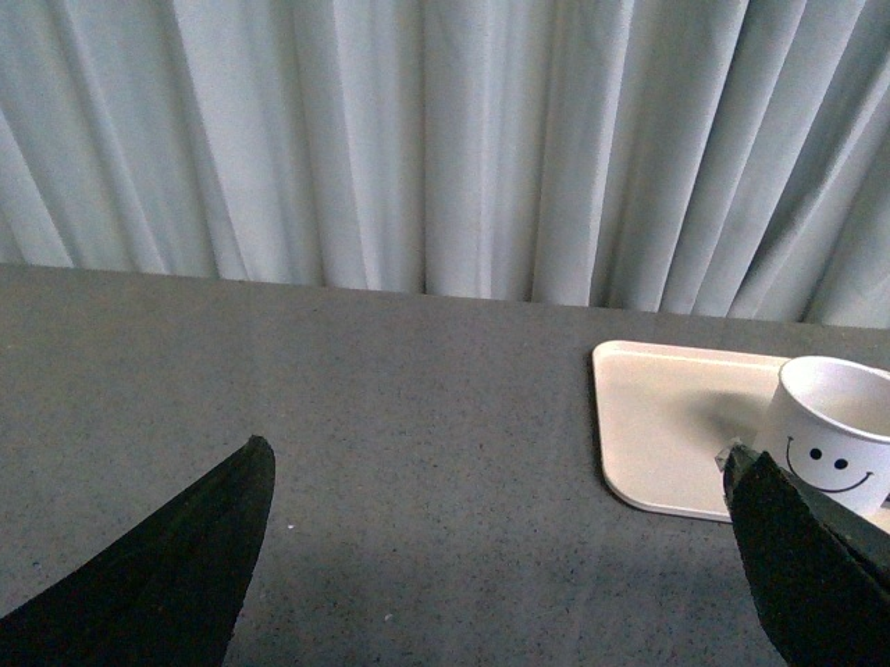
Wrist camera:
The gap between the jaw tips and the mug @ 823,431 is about 34 centimetres.
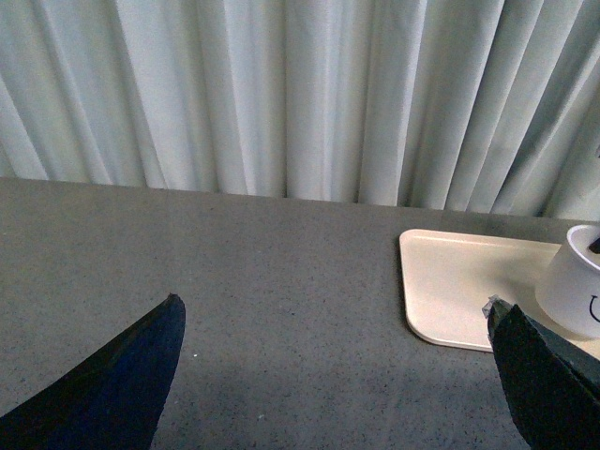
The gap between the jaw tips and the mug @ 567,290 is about 36 centimetres.
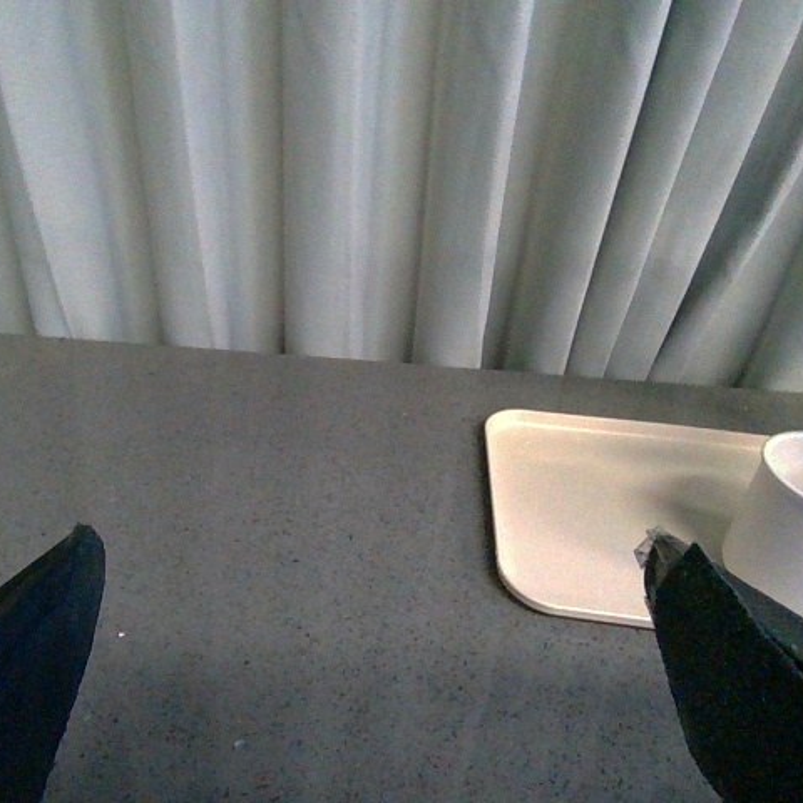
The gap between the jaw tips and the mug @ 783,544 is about 35 centimetres.
